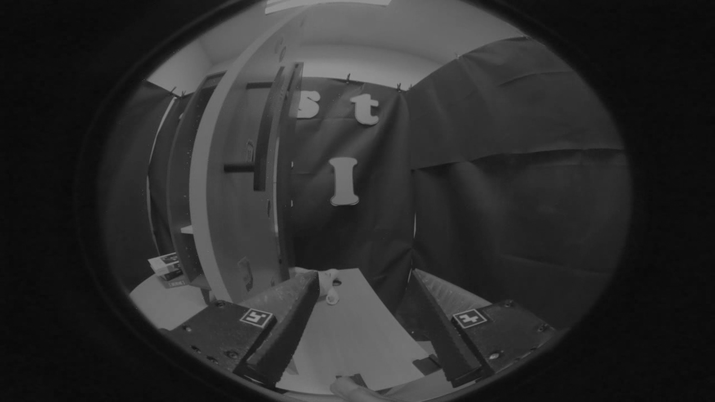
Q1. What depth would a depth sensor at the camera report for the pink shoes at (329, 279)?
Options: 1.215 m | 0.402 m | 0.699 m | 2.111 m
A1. 0.699 m

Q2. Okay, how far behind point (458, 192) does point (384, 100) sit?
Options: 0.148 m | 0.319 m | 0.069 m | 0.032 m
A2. 0.319 m

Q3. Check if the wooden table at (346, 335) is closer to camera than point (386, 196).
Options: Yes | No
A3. Yes

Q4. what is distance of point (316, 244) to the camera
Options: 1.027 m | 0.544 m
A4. 1.027 m

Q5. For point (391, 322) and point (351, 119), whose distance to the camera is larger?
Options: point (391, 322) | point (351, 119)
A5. point (351, 119)

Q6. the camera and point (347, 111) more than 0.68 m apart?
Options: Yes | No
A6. Yes

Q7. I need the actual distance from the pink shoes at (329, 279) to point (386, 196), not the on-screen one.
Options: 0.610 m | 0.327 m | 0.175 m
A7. 0.610 m

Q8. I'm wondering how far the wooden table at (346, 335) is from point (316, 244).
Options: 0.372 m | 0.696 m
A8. 0.696 m

